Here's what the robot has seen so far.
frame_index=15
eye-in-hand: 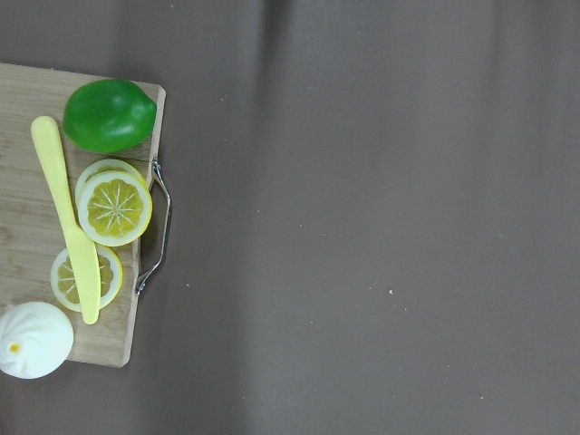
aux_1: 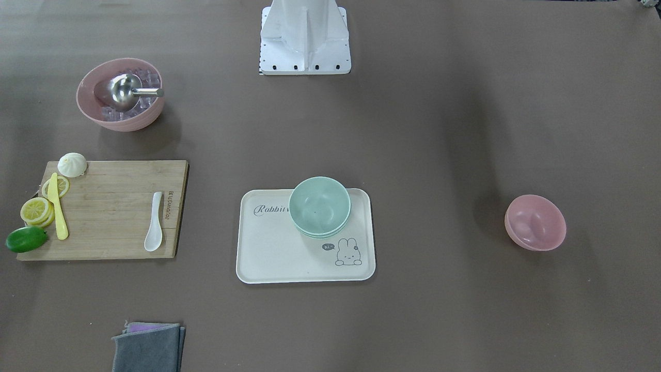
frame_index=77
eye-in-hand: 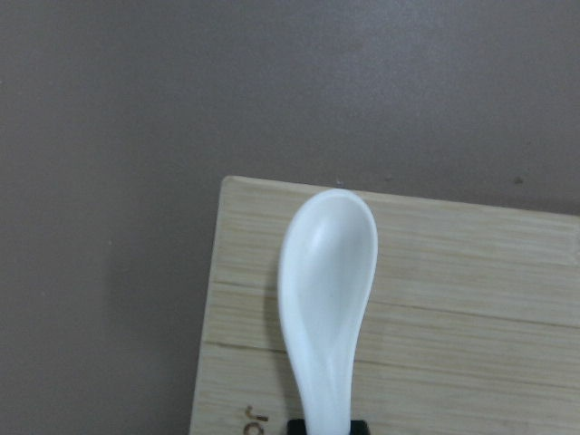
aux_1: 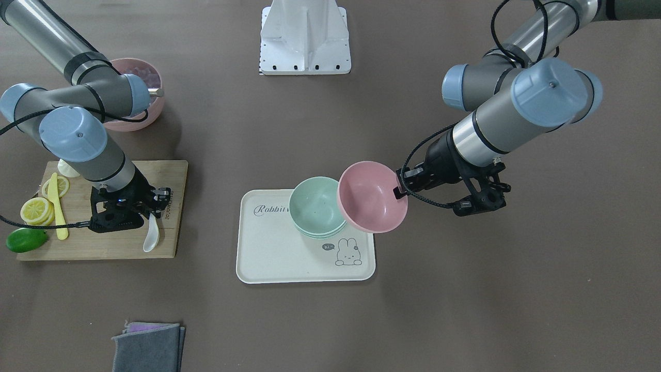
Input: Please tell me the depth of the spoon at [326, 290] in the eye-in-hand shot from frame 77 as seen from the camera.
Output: It's 14.9 centimetres away.
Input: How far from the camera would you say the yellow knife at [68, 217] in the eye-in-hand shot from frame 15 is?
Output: 33.8 centimetres or so.
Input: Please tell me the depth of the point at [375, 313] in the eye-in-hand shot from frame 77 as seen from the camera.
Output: It's roughly 15.7 centimetres from the lens.
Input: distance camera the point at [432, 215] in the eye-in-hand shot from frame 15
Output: 36.6 centimetres.
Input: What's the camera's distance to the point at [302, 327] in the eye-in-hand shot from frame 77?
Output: 14.5 centimetres.
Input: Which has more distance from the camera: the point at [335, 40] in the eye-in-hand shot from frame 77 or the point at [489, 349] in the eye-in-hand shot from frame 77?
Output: The point at [335, 40] in the eye-in-hand shot from frame 77 is farther.
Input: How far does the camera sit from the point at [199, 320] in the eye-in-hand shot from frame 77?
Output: 17.4 centimetres from the camera.
